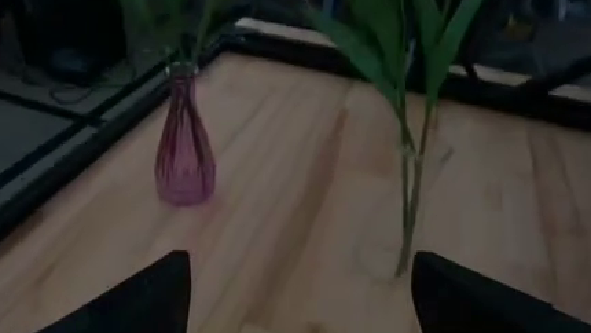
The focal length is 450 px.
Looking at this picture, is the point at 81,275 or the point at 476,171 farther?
the point at 476,171

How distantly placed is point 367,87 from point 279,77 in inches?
5.96

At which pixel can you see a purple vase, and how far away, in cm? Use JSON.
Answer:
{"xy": [183, 154], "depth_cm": 47.0}

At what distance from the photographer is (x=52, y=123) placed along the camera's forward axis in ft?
6.924

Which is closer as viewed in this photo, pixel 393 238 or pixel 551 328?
pixel 551 328

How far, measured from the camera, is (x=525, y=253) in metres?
0.492

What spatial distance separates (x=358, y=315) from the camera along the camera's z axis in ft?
1.312

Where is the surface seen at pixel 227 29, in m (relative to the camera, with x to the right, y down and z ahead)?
(-0.134, -0.266, 0.882)

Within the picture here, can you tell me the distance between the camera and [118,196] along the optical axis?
0.492 metres

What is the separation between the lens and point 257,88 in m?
0.737

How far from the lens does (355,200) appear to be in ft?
1.747

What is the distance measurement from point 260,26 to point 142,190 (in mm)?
537

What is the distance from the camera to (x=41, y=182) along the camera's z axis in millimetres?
475

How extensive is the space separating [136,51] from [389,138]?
2602mm

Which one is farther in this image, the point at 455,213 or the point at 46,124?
the point at 46,124

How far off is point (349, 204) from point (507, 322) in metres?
0.456

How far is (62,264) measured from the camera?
0.405 metres

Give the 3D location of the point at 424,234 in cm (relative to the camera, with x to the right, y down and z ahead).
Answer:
(14.1, 7.6, 49.8)
